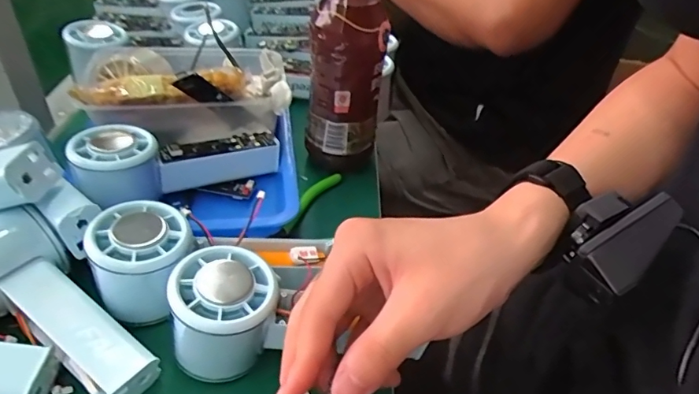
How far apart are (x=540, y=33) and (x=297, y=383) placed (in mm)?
459

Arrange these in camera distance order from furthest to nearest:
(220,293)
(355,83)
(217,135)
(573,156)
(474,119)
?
(474,119) → (217,135) → (355,83) → (573,156) → (220,293)

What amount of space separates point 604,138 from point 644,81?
7.6cm

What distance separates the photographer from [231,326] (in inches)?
9.56

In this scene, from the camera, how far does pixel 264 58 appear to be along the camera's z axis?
45.1 centimetres

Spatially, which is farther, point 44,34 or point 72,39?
point 44,34

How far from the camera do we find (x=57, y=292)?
27.8 centimetres

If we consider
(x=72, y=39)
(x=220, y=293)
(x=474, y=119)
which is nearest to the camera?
(x=220, y=293)

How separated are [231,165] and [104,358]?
17.5 cm

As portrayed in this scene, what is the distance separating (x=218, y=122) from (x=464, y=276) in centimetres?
27.1

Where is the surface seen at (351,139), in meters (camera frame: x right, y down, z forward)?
(0.002, -0.049, 0.407)

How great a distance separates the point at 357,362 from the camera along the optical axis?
21.2 cm

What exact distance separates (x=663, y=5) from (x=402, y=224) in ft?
0.683

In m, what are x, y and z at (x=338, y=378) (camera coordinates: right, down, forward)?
(-0.005, 0.080, 0.212)

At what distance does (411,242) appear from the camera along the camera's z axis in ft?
0.747

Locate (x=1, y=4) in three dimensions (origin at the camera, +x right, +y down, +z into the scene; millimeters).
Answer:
(-270, -150, 373)

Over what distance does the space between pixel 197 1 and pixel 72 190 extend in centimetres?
34.4

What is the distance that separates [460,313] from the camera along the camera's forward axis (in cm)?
21.4

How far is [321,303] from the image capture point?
22.0cm

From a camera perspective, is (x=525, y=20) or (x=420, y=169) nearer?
(x=525, y=20)

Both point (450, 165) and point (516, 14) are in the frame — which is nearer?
point (516, 14)

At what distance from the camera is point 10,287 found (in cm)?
27.1

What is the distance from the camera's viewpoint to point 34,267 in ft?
0.927
